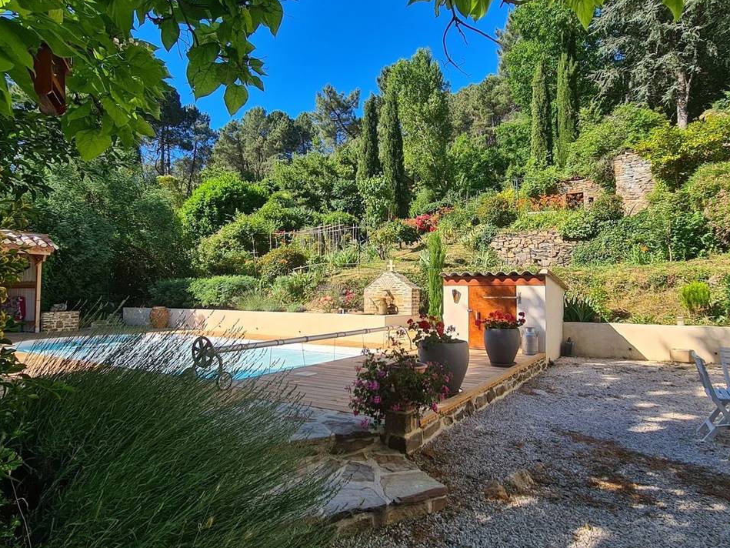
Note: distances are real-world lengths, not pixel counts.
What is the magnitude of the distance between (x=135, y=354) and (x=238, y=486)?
1.32 meters

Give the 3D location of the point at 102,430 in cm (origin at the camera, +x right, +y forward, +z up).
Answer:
(-98, 155, -59)

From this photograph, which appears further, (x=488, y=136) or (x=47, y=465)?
(x=488, y=136)

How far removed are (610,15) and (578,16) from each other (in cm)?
2073

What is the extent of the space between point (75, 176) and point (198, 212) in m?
8.29

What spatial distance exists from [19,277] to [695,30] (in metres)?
22.5

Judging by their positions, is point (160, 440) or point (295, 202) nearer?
point (160, 440)

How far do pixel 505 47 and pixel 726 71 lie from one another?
72.1 ft

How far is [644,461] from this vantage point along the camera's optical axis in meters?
3.70

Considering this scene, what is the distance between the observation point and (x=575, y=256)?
1298 centimetres

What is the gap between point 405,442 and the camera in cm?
358

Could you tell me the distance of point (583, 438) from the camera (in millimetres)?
4280

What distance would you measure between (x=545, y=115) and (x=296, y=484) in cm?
2371

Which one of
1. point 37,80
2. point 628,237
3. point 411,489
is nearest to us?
point 37,80

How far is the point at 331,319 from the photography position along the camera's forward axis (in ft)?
35.7

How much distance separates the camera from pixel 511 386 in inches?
240

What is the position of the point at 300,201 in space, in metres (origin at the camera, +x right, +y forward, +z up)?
(-3.66, 23.36, 4.13)

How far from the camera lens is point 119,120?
1.24 m

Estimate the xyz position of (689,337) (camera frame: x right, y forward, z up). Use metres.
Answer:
(6.31, 7.86, -1.23)

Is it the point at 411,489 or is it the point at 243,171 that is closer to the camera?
the point at 411,489

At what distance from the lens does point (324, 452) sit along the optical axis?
3317 millimetres

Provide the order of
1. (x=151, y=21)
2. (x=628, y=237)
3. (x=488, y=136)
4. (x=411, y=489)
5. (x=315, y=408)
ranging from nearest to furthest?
(x=151, y=21), (x=411, y=489), (x=315, y=408), (x=628, y=237), (x=488, y=136)

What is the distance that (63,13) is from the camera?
1.24m
